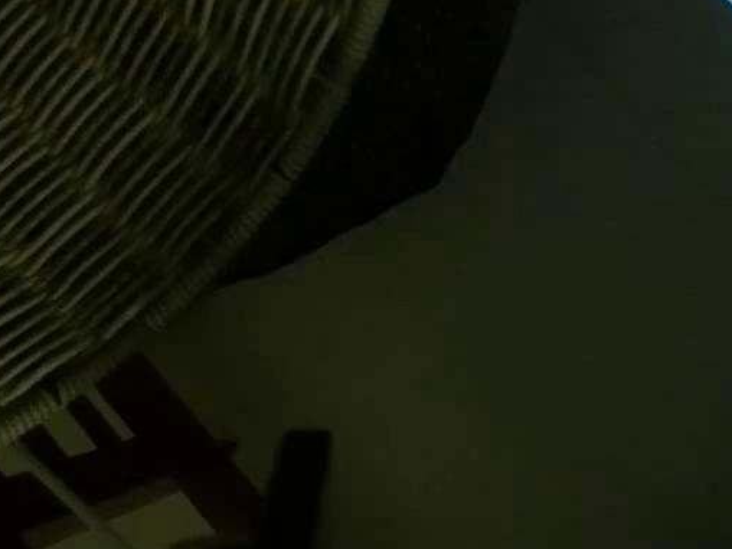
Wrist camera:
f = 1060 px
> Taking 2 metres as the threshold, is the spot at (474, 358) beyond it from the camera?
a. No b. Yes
a
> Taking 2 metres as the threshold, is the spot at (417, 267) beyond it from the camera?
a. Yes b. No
b
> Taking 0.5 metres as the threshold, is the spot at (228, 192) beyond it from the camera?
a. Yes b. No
b
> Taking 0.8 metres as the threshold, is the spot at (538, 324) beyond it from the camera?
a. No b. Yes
b
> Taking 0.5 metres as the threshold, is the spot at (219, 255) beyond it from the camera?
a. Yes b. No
b
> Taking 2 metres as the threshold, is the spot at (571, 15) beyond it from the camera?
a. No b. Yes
a
